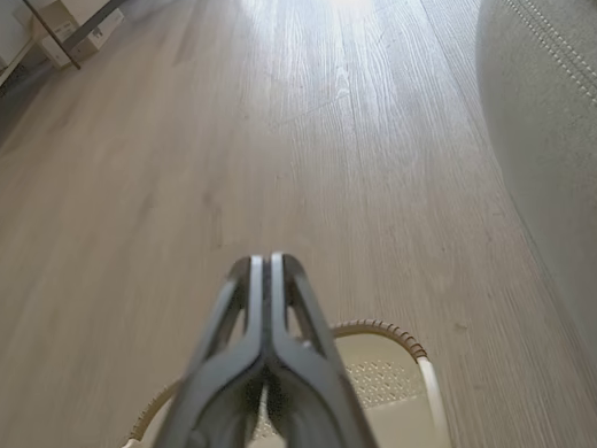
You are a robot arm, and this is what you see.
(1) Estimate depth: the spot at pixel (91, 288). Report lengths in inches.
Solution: 41.3 in
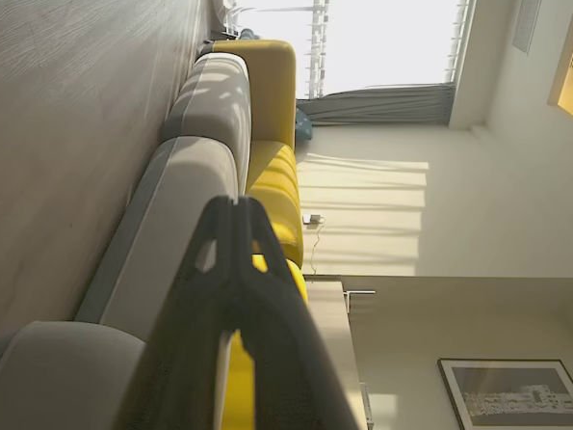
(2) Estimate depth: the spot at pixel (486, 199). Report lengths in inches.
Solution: 140.0 in
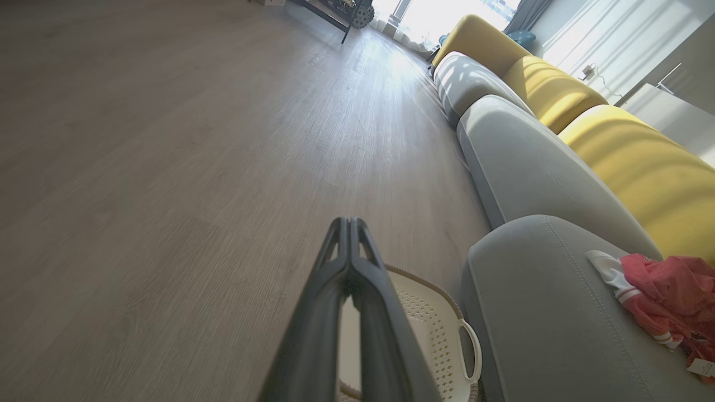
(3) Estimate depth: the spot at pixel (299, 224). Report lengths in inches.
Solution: 28.0 in
